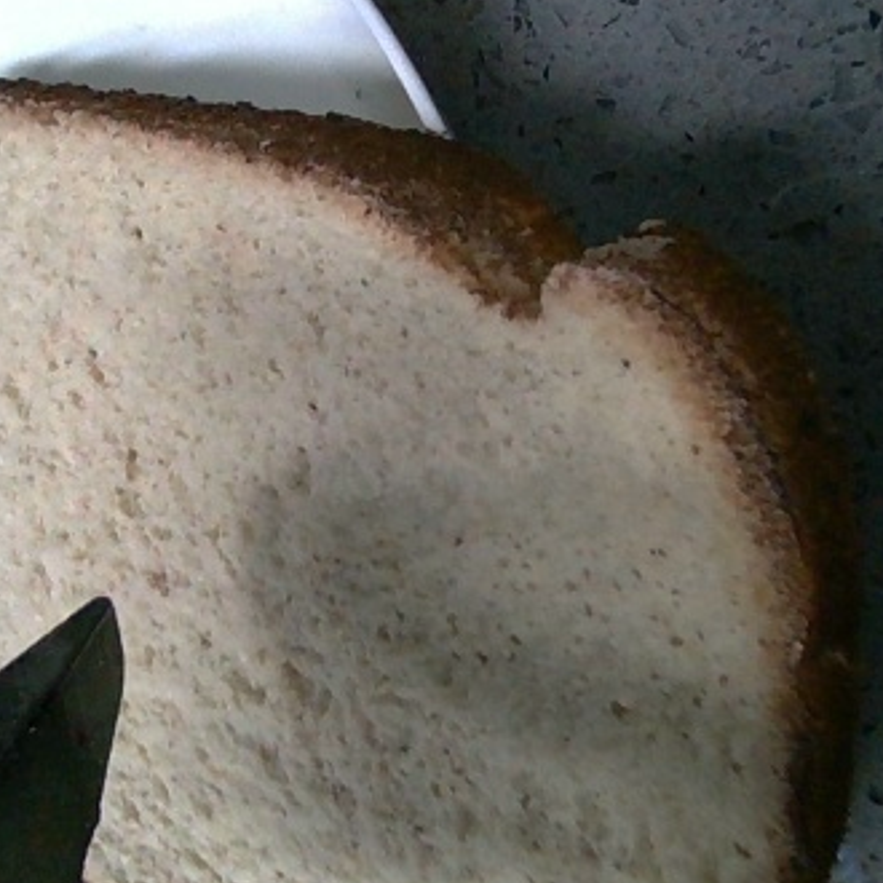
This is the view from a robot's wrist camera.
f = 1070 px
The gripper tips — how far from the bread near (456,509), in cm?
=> 1.4
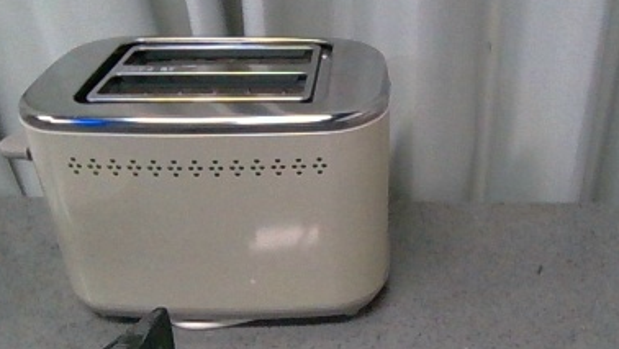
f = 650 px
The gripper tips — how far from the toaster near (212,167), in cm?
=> 34.0
